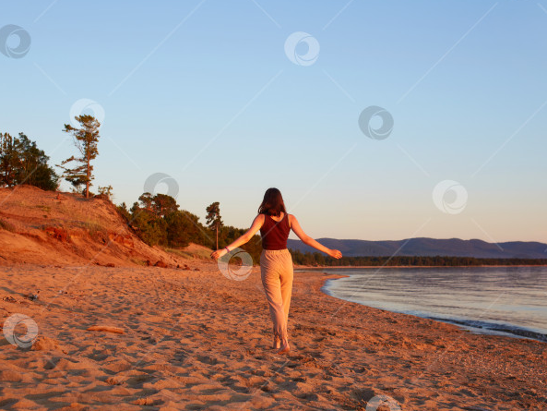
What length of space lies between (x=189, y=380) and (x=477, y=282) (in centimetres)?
4278

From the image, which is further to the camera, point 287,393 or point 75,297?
point 75,297

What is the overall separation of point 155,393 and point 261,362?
2.04 meters

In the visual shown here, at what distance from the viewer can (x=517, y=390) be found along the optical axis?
19.2 feet

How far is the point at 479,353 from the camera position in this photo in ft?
28.7

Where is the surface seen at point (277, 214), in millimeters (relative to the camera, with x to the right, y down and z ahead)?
(59, 141, 6298)

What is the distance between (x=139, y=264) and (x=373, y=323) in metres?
17.3

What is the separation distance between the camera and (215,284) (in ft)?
67.4

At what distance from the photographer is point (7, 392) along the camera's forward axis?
3329mm

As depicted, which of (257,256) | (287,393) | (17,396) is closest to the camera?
(17,396)

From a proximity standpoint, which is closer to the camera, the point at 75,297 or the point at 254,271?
the point at 75,297

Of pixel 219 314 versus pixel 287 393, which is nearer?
pixel 287 393

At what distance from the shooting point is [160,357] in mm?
5282

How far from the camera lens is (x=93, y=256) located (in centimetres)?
2185

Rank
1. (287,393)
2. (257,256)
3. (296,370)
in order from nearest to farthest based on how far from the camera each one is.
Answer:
(287,393) < (296,370) < (257,256)

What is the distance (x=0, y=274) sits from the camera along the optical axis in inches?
443

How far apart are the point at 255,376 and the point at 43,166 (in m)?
36.3

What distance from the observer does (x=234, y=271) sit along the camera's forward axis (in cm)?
4611

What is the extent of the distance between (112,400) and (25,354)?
5.85 ft

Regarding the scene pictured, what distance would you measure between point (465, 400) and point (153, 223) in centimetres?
3714

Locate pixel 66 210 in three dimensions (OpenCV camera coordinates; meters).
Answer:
(-13.12, 0.31, 27.39)

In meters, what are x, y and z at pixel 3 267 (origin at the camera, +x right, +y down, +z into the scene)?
(-8.36, 1.92, 13.39)

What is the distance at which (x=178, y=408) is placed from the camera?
3430mm
